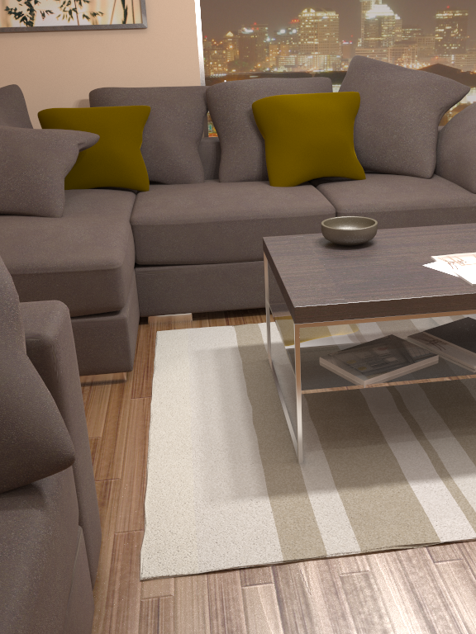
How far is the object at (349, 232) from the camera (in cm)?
287.1
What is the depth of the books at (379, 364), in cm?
253.7
